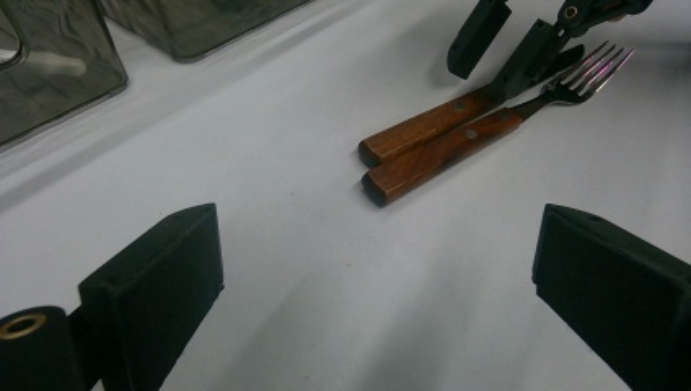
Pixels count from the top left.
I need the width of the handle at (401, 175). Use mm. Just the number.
15

